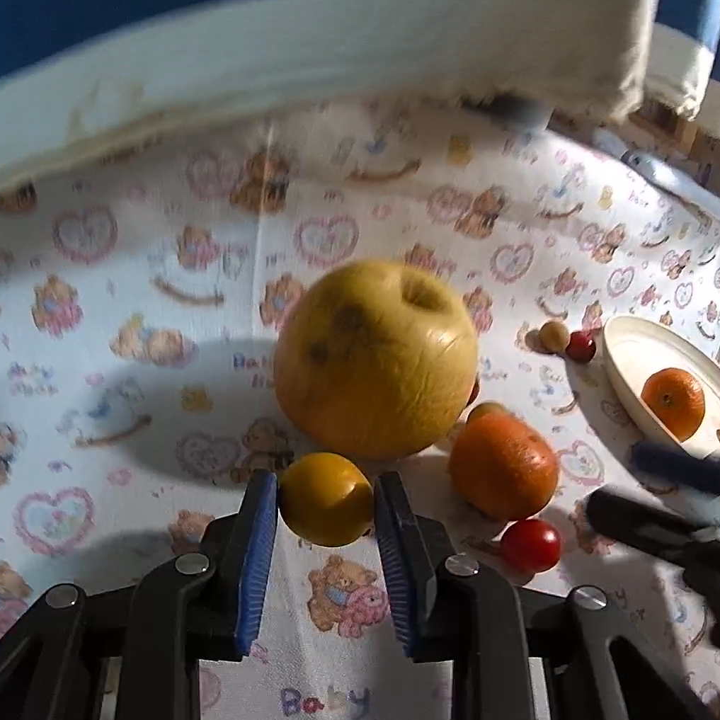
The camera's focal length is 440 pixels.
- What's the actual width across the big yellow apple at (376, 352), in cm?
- roughly 8.3cm
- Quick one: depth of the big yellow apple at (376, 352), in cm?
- roughly 15.3cm
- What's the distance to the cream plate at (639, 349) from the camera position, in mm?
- roughly 302mm
